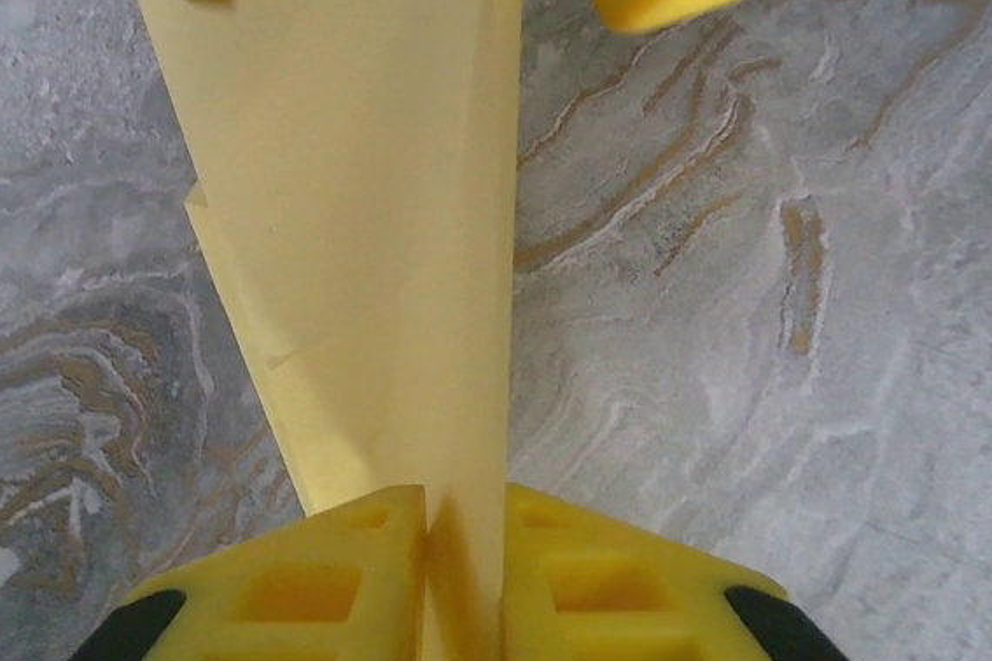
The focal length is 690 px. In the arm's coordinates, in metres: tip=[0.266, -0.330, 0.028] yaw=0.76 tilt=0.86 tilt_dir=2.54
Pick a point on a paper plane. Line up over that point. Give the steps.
Paper plane: at (382, 194)
Where the gripper would land: (450, 523)
Error right in the image ≈ -0.012 m
Error up in the image ≈ 0.053 m
Image right, in the arm's axes = (cos(yaw), sin(yaw)) = (cos(0.76), sin(0.76)) = (0.725, 0.689)
Image up, in the arm's axes = (-sin(yaw), cos(yaw)) = (-0.689, 0.725)
Move = error right × image right + error up × image up = -0.012 × (0.725, 0.689) + 0.053 × (-0.689, 0.725) = (-0.045, 0.030) m
Goal = tip + move = (0.266, -0.330) + (-0.045, 0.030) = (0.221, -0.300) m
Length of the move = √((-0.045)² + 0.030²) = 0.054 m
Lined up to begin with (within 0.02 m)? 0.054 ≥ 0.02, so no
